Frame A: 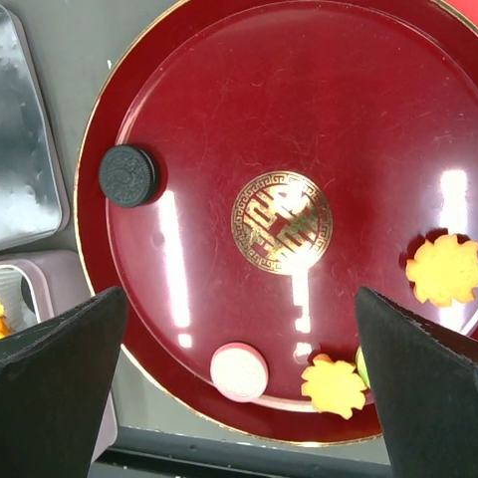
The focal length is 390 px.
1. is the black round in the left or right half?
Left.
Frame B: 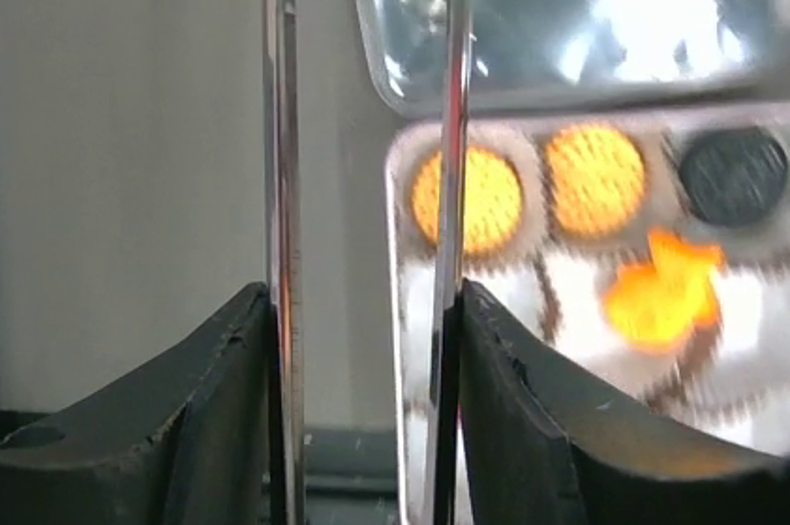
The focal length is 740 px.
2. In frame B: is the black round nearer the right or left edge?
Right.
